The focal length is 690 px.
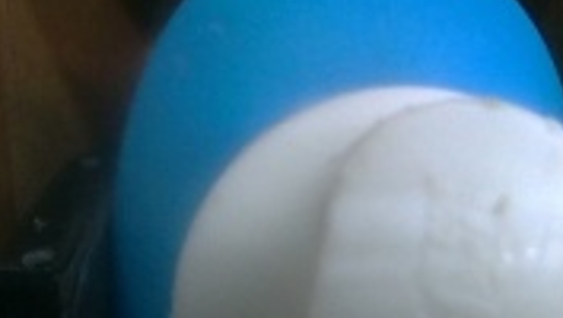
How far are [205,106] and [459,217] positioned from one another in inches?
1.11

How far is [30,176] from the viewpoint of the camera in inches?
3.51

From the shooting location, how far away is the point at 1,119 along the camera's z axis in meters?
0.09

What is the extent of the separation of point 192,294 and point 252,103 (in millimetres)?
20

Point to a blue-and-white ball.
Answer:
[370, 255]

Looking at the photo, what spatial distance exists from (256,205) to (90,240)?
2.2 cm

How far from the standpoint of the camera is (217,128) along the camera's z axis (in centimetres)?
7.0

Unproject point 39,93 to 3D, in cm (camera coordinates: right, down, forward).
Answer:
(-3.4, -0.9, 9.5)

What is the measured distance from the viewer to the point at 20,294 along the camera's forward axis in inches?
2.62

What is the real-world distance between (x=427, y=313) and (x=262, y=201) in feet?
0.06

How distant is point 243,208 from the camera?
6.4 cm

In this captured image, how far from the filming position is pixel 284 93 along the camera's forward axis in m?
0.07

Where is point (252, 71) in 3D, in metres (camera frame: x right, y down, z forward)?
(-0.003, -0.009, 0.071)

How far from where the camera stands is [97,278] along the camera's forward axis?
7.6cm

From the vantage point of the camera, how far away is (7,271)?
0.07 meters
